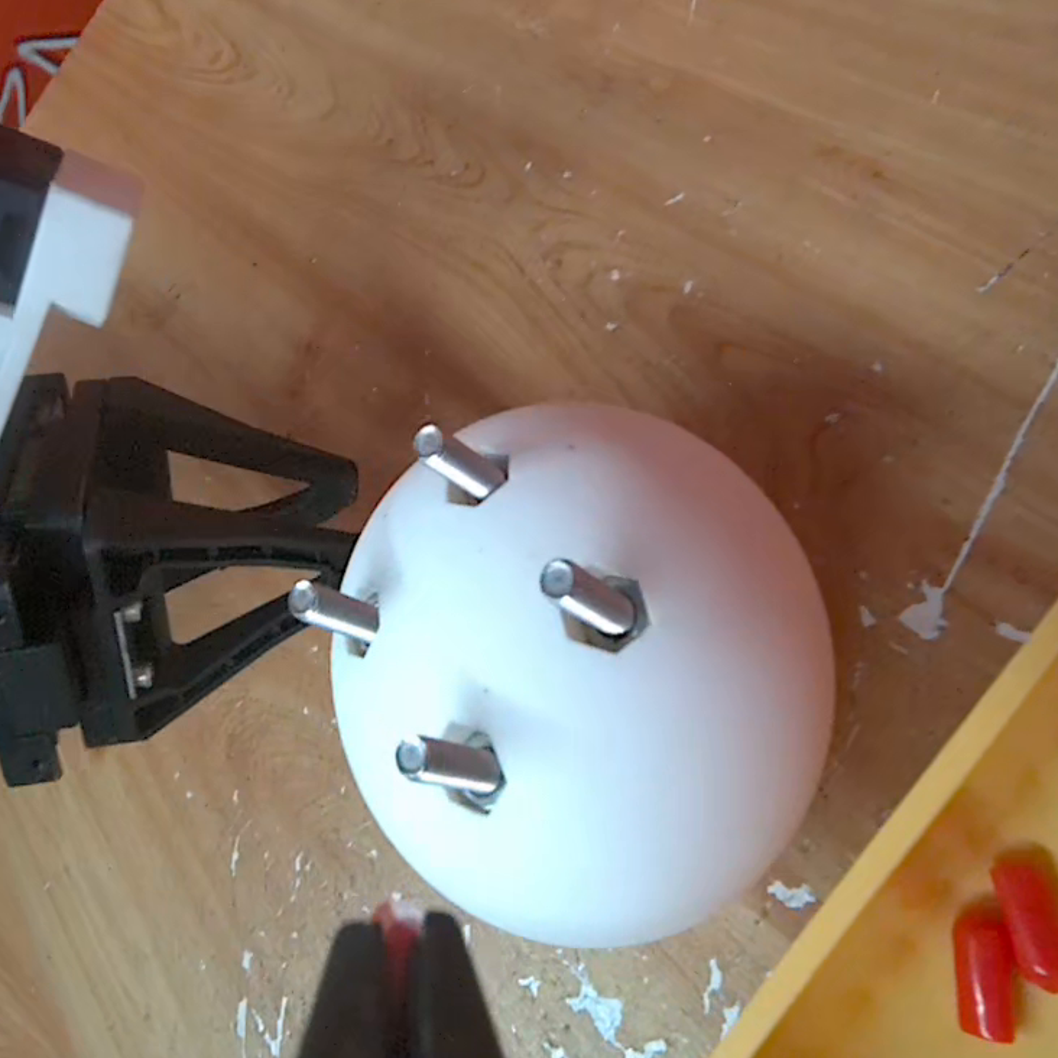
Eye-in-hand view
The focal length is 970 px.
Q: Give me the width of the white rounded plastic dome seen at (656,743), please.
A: I'd say 106 millimeters.
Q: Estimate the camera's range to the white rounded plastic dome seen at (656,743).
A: It's about 185 millimeters away.
